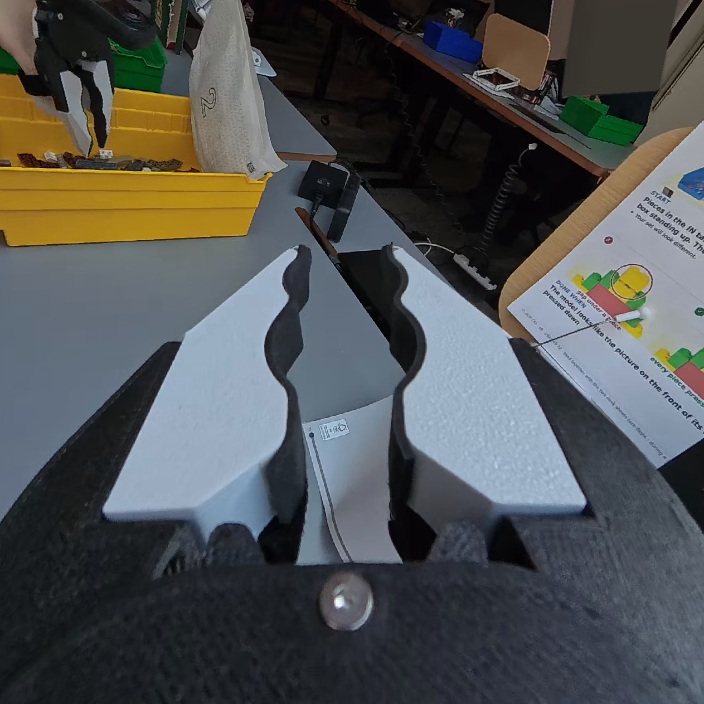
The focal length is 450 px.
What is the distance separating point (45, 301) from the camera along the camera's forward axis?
0.434 m

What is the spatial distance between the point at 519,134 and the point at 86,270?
5.905ft

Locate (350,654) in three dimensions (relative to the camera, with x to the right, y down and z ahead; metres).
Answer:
(0.000, 0.030, 0.051)

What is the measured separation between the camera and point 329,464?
1.389 ft

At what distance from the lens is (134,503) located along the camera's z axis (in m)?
0.068

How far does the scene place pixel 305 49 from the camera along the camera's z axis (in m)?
3.814

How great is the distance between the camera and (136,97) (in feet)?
1.859

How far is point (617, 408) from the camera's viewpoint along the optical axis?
364 millimetres

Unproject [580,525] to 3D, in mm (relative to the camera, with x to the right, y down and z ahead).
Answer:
(31, 23, 65)

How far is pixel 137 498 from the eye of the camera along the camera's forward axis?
2.70 inches

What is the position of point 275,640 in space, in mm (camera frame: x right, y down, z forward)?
(-8, 29, 52)

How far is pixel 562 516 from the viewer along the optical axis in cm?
6.7

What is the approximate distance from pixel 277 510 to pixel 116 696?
0.033m

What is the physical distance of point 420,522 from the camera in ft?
1.221

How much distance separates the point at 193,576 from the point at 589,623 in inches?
1.74

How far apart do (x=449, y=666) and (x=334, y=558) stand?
0.349 m
